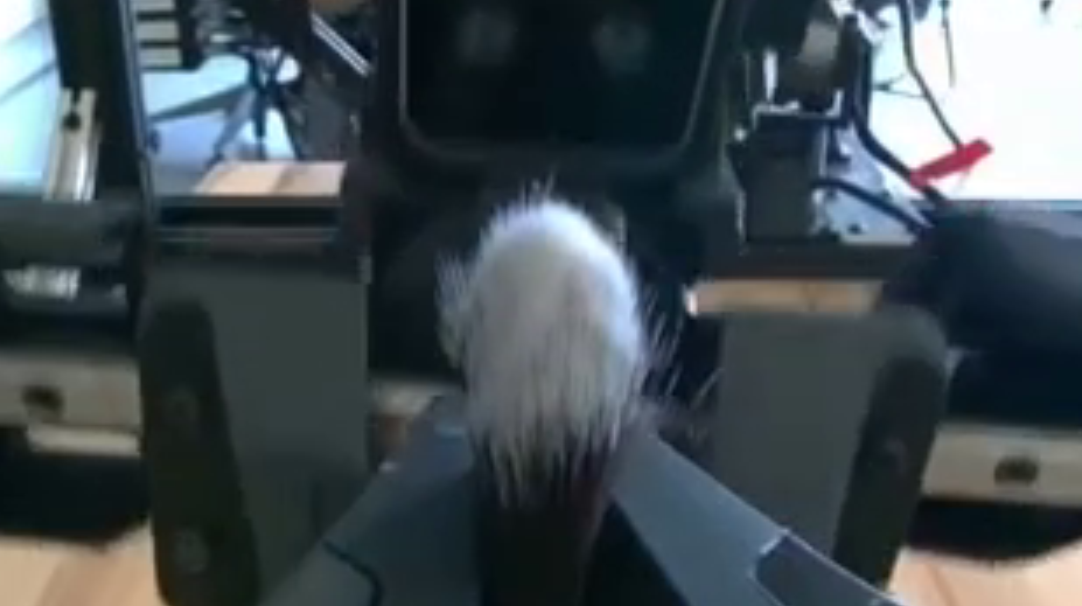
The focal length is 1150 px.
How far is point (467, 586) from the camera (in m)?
0.07
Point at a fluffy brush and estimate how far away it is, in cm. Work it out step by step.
Pixel: (548, 341)
Edges: (467, 428), (643, 397)
Span in pixels = √((643 - 467)² + (428 - 397)²) = 179 px
Physical span ≈ 1.2 cm
Depth = focal length × physical span / span in pixels = 1150 × 1.2 / 179 = 7.7 cm
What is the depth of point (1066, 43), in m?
4.01
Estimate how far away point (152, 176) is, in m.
0.69
